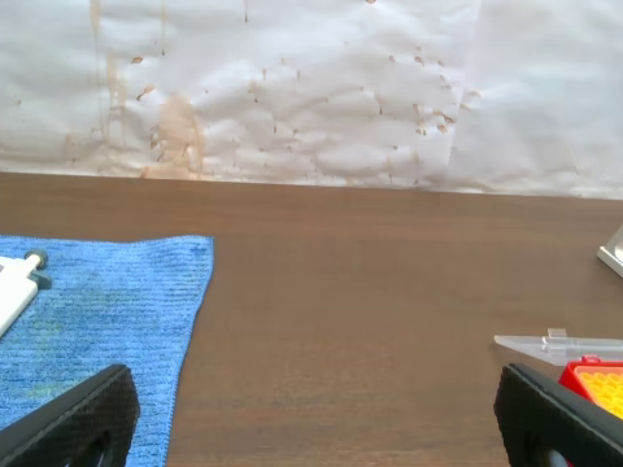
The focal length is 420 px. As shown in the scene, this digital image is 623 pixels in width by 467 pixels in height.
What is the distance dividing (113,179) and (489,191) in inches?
21.96

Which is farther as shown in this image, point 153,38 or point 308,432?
point 153,38

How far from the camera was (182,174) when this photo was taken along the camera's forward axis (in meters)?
0.60

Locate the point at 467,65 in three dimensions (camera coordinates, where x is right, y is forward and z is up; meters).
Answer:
(0.210, 0.567, 0.226)

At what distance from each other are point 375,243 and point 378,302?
4.31 inches

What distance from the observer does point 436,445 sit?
0.896 ft

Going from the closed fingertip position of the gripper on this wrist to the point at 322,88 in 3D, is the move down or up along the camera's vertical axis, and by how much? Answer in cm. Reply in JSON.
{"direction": "up", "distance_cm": 23.0}

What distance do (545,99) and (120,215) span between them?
0.59 m

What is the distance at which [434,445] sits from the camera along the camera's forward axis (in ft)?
0.90

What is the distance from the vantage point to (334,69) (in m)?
0.56

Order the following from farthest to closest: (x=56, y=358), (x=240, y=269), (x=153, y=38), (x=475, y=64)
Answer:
(x=475, y=64)
(x=153, y=38)
(x=240, y=269)
(x=56, y=358)

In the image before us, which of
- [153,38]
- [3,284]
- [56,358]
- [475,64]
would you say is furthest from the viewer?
[475,64]

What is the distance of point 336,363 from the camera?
1.071 feet

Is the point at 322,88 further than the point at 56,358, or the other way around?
the point at 322,88

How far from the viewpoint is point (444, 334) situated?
36.6 cm

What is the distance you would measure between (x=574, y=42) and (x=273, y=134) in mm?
425

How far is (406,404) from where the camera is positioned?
29.9 centimetres

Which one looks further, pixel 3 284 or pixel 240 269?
pixel 240 269

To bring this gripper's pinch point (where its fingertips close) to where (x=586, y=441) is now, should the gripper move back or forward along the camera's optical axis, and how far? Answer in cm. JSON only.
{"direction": "back", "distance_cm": 3.2}

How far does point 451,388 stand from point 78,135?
552 millimetres

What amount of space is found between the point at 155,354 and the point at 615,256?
498mm

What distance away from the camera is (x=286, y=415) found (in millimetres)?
283

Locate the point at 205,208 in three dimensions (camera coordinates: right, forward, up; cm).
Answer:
(-13.4, 53.1, 3.2)

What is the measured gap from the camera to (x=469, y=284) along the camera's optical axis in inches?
17.10

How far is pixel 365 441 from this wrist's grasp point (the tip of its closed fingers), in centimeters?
20.3

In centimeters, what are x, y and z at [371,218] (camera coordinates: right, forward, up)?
(7.7, 54.3, 1.9)

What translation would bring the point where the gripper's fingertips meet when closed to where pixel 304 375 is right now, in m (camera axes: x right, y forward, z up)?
(-0.004, 0.217, -0.070)
